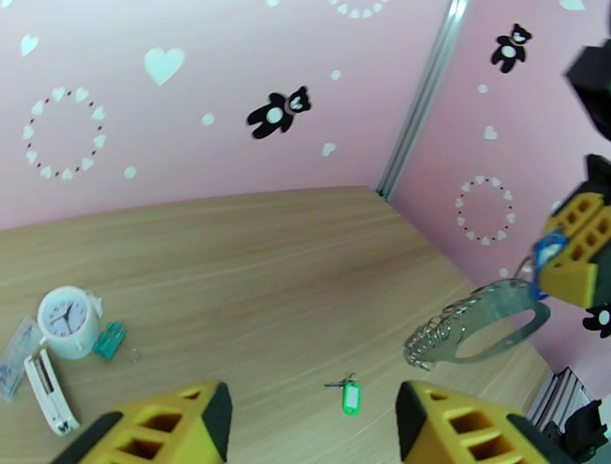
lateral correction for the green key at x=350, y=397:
right
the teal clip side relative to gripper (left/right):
left
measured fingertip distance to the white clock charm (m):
0.369
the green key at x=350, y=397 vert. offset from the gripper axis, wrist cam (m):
0.264 down
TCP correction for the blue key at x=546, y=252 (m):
0.128 to the right / 0.014 up
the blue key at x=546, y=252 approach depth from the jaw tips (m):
0.063
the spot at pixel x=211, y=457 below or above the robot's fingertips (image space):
below
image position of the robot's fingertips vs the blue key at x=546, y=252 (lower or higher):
lower
